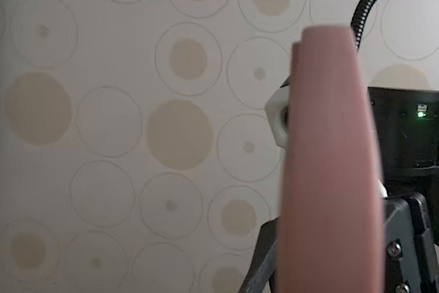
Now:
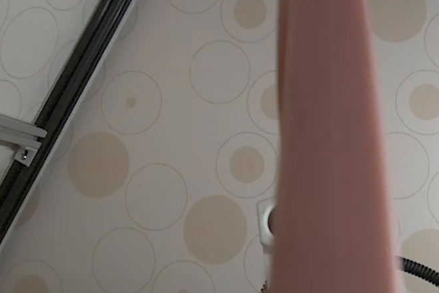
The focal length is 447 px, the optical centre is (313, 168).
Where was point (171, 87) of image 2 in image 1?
[79, 0]
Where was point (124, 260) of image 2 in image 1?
[102, 192]
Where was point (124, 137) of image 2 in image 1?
[52, 71]
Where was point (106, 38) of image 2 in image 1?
out of view
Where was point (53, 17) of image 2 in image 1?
out of view
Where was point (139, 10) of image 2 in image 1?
out of view
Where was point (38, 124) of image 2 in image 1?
out of view
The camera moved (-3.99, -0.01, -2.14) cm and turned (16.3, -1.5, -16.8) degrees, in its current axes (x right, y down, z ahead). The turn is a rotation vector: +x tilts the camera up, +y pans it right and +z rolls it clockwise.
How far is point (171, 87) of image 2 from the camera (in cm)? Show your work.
Same point in image 1: (79, 0)
Lens distortion: small, but non-square pixels can throw off triangulation
Depth by eye ≈ 76.1 cm
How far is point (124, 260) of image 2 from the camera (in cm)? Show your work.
Same point in image 1: (102, 192)
Lens distortion: small, but non-square pixels can throw off triangulation
Depth by eye ≈ 72.9 cm
